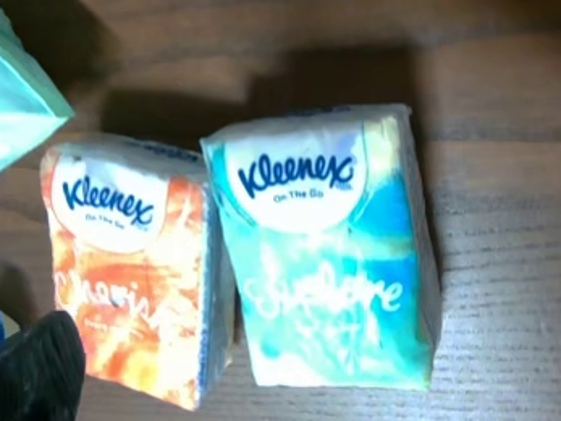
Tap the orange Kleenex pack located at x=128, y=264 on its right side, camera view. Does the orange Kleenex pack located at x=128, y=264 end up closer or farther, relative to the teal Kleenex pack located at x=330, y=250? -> farther
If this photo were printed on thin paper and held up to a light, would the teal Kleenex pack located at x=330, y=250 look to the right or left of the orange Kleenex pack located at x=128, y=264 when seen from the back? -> left
